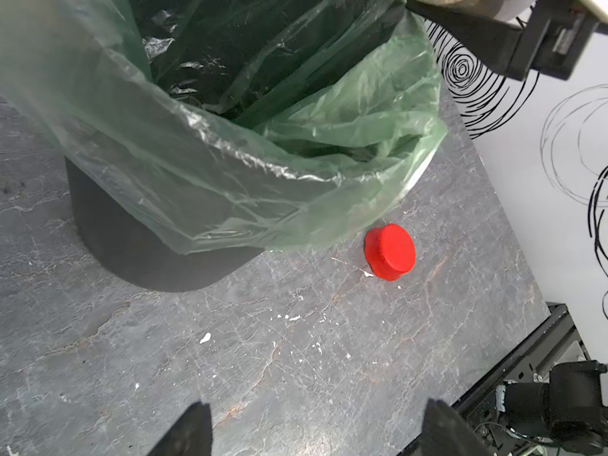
Tell me the sideways distance I'd have to cover to line up with the red lid @ x=390, y=250. Measure in m. Right: 0.097 meters.
If we only count the gripper's forward direction, how far is the red lid @ x=390, y=250 from the fingertips (m)? 0.326 meters.
